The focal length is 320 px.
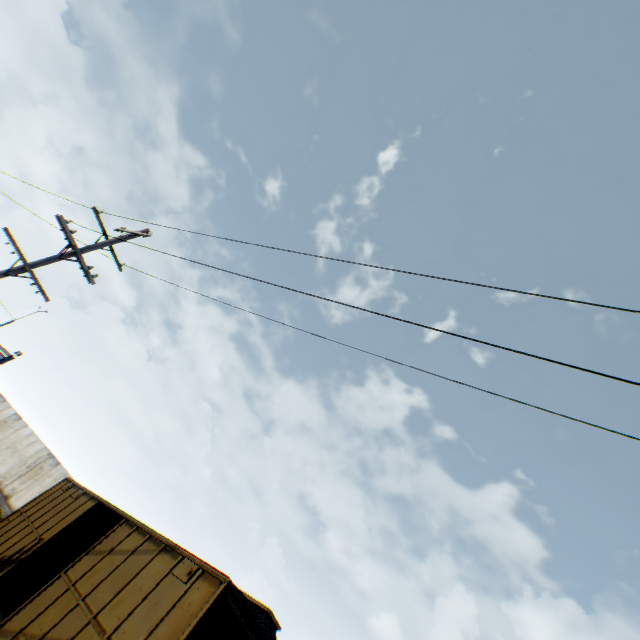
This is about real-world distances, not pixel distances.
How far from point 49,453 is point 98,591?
67.9ft

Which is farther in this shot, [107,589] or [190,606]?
[107,589]

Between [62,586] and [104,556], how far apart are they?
3.02 feet

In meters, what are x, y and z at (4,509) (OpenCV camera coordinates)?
(-18.46, 11.09, 18.72)

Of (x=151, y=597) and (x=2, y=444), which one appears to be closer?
(x=151, y=597)

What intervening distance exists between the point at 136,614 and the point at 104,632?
1.79 feet

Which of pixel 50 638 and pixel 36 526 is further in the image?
pixel 36 526

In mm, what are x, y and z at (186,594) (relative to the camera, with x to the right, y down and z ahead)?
(-2462, 5063, 5902)

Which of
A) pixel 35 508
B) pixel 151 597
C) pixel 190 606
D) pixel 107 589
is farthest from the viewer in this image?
pixel 35 508

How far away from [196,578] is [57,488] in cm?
1154

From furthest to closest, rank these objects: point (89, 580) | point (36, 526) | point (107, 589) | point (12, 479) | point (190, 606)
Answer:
point (12, 479)
point (36, 526)
point (89, 580)
point (107, 589)
point (190, 606)

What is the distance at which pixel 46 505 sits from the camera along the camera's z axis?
12.2 m

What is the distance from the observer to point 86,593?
688cm

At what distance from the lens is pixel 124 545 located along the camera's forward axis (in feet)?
26.3

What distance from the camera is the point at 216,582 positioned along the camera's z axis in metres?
5.89

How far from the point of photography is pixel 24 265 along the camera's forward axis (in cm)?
955

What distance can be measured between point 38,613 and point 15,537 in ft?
19.0

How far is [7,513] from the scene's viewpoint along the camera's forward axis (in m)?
18.5

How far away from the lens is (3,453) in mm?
22219

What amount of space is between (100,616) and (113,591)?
1.61 feet

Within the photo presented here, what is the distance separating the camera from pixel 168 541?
7.37 metres

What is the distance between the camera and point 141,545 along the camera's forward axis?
7742mm

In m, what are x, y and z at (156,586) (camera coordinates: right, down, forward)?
(-3.25, 5.29, 6.36)
